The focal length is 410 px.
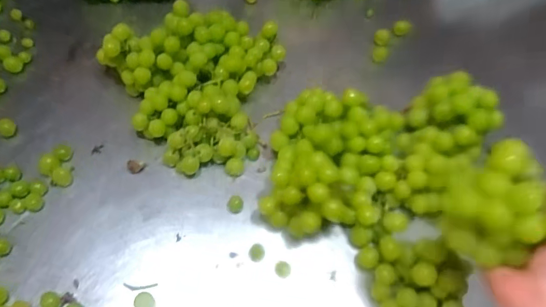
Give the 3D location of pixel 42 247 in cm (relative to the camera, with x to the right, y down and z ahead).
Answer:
(-30.2, 12.3, 51.3)

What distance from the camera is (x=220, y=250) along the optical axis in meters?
0.54

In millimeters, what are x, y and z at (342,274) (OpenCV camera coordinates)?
(88, 155, 531)

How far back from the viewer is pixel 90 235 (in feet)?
1.72

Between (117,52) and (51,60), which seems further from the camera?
(51,60)

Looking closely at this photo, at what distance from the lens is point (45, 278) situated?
492mm

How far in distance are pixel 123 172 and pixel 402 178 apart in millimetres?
391

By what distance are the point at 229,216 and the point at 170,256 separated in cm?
9.5

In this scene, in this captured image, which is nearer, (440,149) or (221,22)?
(440,149)

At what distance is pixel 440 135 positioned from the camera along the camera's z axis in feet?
1.91

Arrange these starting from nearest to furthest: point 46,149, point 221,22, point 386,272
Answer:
point 386,272 → point 46,149 → point 221,22

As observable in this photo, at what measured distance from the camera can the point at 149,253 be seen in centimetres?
52.4

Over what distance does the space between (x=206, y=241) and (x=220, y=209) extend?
0.164 feet

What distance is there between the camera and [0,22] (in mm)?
707

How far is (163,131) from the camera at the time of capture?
23.34 inches

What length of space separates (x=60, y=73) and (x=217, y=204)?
13.37 inches

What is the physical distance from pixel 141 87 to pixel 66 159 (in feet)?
0.51

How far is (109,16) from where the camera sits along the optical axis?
77.5 centimetres

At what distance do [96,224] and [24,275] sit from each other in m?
0.10

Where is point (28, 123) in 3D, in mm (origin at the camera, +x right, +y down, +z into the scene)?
(-370, -45, 598)

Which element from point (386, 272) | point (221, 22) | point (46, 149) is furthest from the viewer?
point (221, 22)

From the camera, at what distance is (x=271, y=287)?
52.2 centimetres

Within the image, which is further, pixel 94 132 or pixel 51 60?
pixel 51 60
